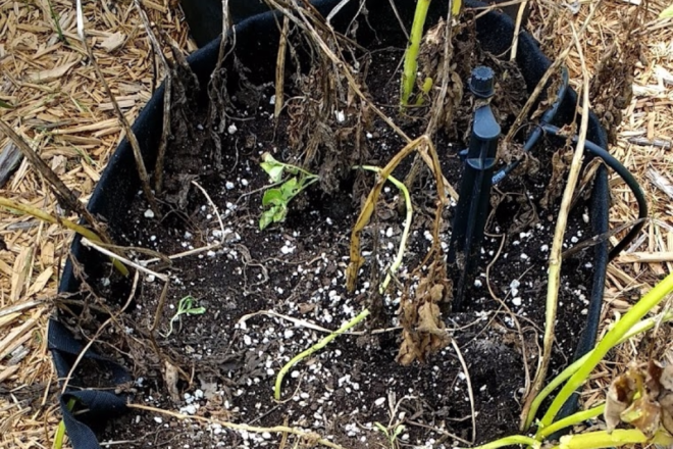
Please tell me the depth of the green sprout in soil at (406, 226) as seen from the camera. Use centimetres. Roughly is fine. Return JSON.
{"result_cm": 84}
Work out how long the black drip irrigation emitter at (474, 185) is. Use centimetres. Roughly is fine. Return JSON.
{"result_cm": 16}
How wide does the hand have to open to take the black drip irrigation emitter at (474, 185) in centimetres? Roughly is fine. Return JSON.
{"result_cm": 2}
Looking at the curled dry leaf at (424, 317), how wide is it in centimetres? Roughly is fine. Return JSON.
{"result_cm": 3}
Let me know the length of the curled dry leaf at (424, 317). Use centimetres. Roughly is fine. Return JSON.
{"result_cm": 7}
